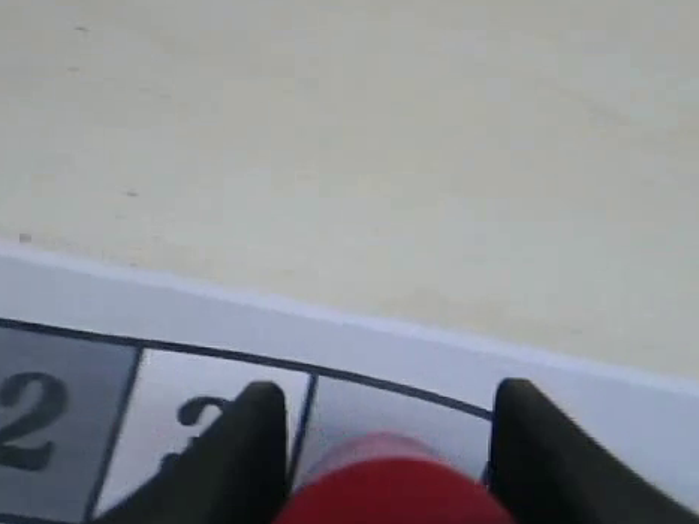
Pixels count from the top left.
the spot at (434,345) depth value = 0.195 metres
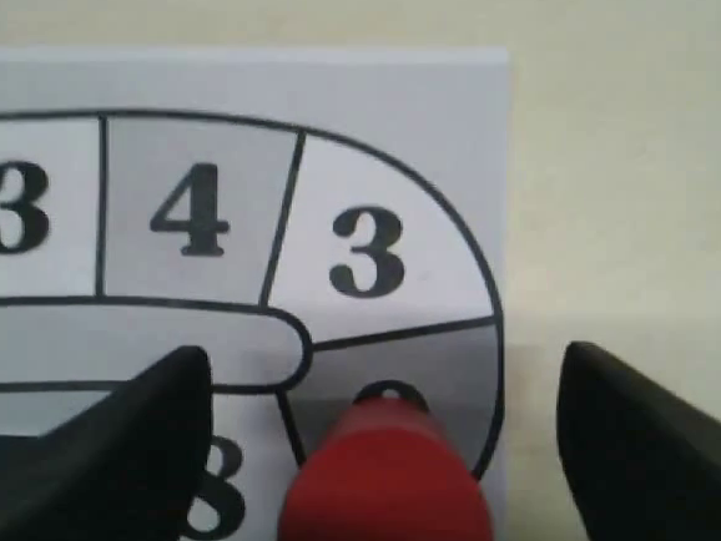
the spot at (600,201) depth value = 0.153 metres
